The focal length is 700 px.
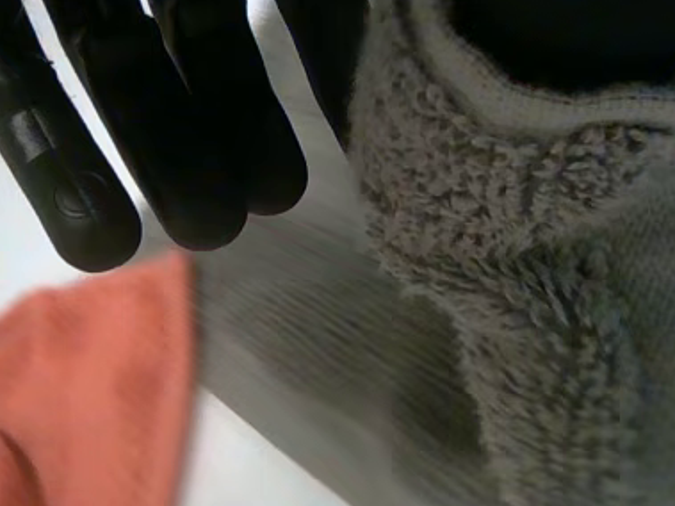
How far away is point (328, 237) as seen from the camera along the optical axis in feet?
0.783

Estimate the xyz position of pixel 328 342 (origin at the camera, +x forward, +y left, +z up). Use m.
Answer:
(0.220, 0.003, -0.028)

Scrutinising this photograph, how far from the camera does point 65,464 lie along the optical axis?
10.65 inches

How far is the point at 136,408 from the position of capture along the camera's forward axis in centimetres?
25.4

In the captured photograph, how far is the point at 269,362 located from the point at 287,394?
14 millimetres

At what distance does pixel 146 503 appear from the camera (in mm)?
235

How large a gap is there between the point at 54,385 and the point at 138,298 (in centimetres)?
5.6

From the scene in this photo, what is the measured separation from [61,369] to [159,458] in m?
0.080

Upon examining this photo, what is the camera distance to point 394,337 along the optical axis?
0.207 m

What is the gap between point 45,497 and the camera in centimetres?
26.9

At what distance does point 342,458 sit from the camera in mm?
200

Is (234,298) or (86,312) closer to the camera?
(234,298)

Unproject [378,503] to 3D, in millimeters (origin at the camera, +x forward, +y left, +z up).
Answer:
(187, -11, -67)

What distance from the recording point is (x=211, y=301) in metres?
0.260

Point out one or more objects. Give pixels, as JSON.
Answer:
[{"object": "grey towel", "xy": [510, 214]}]

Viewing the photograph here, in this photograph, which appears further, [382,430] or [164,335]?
[164,335]

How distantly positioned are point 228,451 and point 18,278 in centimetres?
21.8
